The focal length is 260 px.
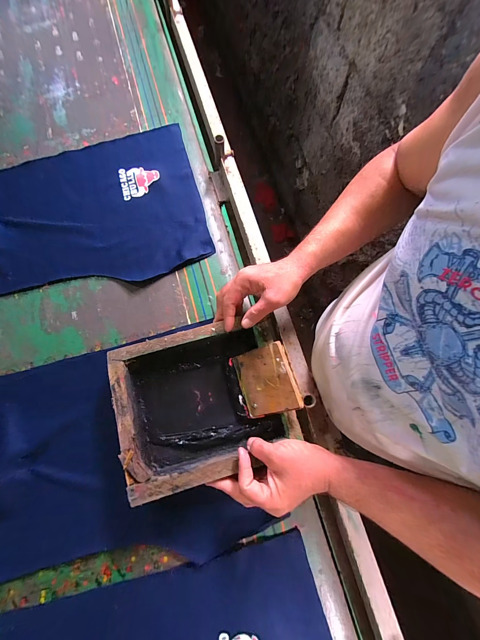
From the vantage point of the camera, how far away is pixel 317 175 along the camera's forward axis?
112.2 centimetres

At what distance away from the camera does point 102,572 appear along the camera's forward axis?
392 millimetres

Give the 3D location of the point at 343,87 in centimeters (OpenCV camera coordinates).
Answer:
(31.9, -73.2, 83.9)

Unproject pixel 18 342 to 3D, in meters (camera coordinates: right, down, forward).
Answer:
(-0.421, 0.042, 0.471)

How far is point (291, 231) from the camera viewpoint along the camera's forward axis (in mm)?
1536

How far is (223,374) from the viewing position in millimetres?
461

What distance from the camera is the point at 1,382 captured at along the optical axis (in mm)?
448

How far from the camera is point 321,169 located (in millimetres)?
1084

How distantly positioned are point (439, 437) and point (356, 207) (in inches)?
12.12

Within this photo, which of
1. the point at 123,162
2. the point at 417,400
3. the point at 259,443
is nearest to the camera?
the point at 417,400

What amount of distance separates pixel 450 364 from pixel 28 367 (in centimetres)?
62.2

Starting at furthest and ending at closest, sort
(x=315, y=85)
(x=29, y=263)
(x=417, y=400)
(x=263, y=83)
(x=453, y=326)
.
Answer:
(x=263, y=83) > (x=315, y=85) > (x=29, y=263) > (x=417, y=400) > (x=453, y=326)

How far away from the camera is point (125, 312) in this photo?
49.2 cm

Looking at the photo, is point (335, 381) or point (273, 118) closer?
point (335, 381)

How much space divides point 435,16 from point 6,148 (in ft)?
3.119

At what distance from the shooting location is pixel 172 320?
48.9cm

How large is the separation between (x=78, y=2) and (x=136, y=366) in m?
1.025

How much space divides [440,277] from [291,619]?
511mm

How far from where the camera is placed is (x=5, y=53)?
64.2 centimetres

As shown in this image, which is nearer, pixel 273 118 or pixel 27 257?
pixel 27 257

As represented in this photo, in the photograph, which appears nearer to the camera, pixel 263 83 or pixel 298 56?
pixel 298 56

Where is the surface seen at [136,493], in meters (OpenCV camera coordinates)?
(-0.148, 0.246, 0.364)

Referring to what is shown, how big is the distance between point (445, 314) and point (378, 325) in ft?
0.258
